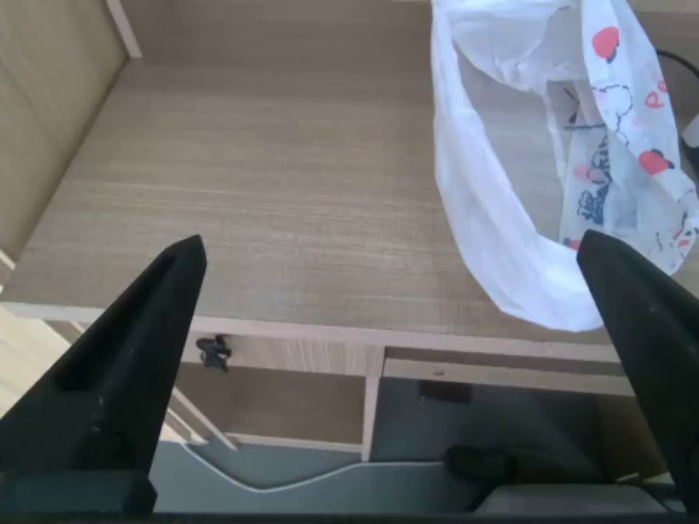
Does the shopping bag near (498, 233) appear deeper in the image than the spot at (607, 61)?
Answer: no
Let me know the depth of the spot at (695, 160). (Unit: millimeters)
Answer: 459 millimeters
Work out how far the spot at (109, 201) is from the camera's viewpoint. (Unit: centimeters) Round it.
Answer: 44 centimeters
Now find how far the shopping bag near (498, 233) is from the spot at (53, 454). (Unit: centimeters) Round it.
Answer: 30 centimeters
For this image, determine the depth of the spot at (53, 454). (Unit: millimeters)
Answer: 66 millimeters
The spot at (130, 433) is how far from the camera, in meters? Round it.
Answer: 0.08 meters
